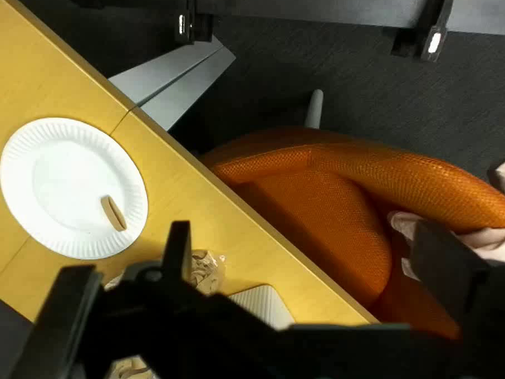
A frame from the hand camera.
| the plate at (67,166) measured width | 22.5cm. |
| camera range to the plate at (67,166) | 58.7cm. |
